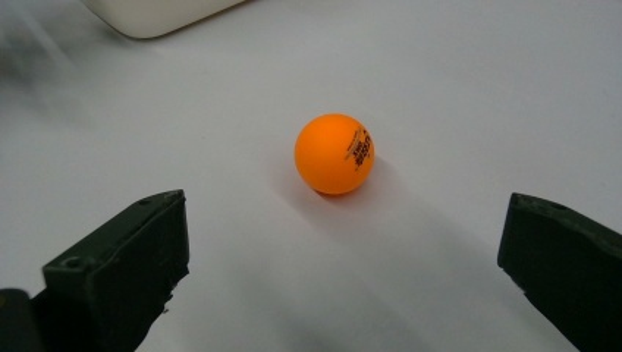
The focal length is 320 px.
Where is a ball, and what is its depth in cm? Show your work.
Position in the image: (335, 153)
Edge pixels: (312, 120), (357, 189)
Span in the image = sqrt((357 - 312)^2 + (189 - 120)^2) = 82 px
Real span: about 3.9 cm
Depth = focal length * real span / span in the image = 320 * 3.9 / 82 = 15.2 cm
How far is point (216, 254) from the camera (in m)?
0.149
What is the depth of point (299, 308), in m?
0.132
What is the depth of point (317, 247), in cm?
14.9
